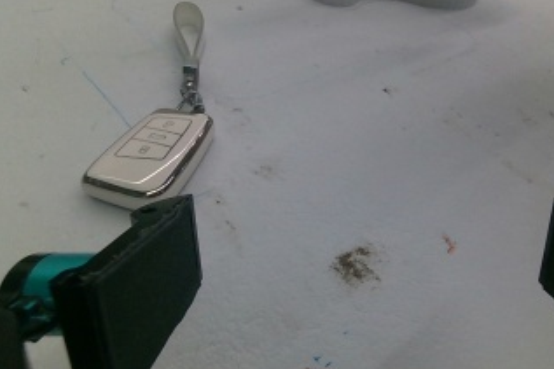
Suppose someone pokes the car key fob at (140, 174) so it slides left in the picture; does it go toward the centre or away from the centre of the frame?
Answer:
away from the centre
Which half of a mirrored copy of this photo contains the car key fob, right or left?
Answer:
right
